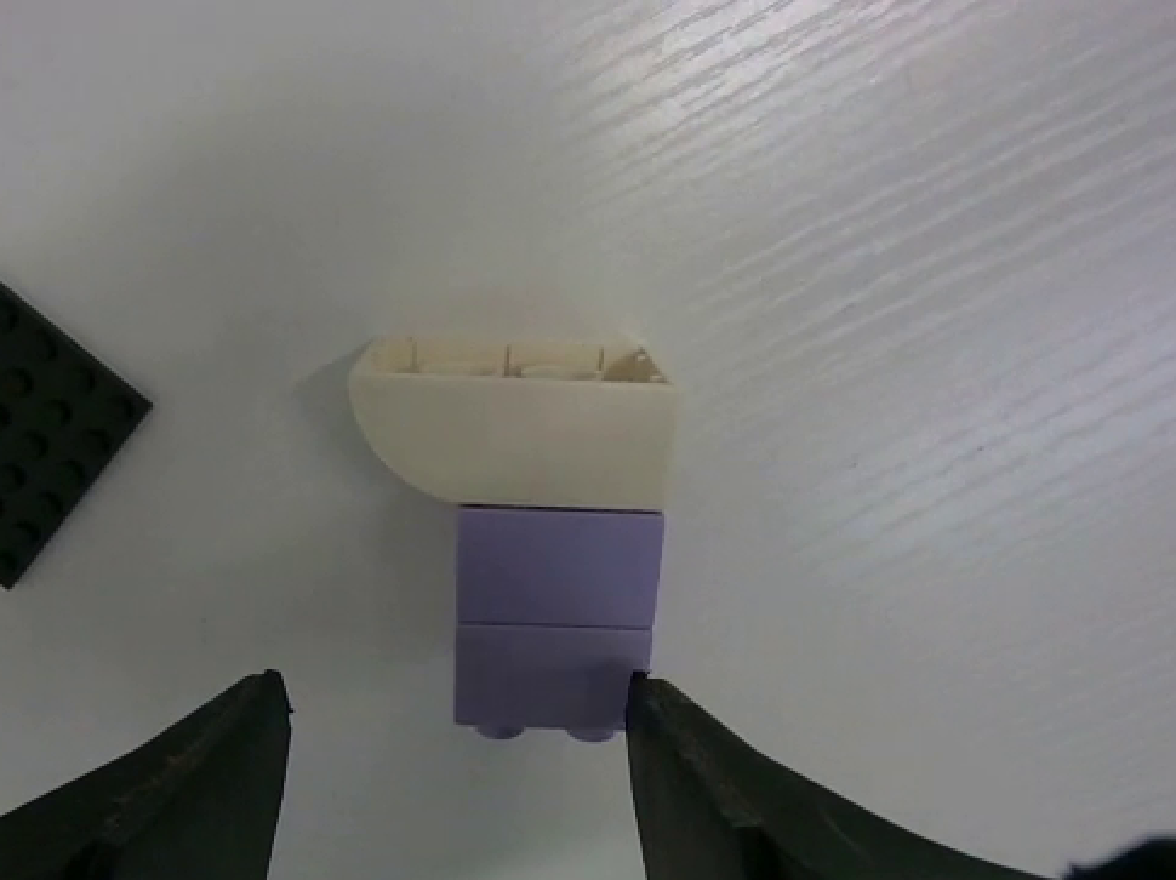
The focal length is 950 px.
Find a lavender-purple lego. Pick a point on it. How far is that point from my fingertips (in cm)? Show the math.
Where the fingertips would meet: pixel (453, 697), depth: about 14.9 cm
Lavender-purple lego: pixel (532, 566), depth: about 14.6 cm
Forward = object depth - fingertip depth = 14.6 - 14.9 = -0.3 cm
Right of the fingertips: about 1.2 cm
Down from the fingertips: about -2.0 cm
Distance = sqrt(forward^2 + right^2 + down^2) = sqrt((-0.3)^2 + 1.2^2 + (-2.0)^2) = 2.4 cm
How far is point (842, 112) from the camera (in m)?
0.149
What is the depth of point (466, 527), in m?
0.143
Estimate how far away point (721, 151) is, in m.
0.152
